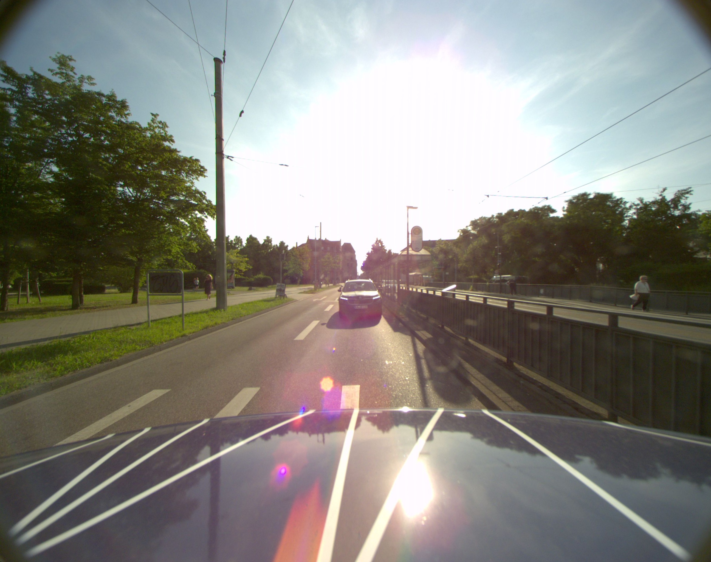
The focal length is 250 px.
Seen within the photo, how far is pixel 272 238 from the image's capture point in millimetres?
69369

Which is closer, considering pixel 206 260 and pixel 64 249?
pixel 64 249

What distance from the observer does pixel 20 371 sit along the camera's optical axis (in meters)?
4.25

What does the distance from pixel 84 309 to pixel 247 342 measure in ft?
36.8

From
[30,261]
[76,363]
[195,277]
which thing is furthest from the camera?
[195,277]

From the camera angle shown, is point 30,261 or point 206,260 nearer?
point 30,261

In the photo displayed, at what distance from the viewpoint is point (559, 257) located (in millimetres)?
29549

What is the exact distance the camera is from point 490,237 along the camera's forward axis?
143ft

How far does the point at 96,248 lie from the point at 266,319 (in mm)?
8272

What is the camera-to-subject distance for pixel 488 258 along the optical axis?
41.7m

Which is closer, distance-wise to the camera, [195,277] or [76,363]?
[76,363]

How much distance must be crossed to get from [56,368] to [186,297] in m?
16.4

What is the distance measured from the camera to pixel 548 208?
30.6 meters

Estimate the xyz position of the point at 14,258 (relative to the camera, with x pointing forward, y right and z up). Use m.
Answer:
(11.21, -15.35, 1.13)

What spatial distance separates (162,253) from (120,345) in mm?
9121

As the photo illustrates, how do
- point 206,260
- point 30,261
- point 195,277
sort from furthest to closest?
point 206,260 → point 195,277 → point 30,261

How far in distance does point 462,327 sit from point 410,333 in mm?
2021

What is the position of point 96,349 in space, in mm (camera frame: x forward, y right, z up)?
(5498, -5737, -1446)

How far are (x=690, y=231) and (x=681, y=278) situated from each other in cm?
997

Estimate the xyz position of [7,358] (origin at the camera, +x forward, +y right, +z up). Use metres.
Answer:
(4.69, -6.56, -1.40)

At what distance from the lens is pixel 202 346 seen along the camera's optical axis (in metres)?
6.63

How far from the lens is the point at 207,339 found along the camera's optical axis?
7460mm

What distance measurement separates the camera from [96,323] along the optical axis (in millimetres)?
8399
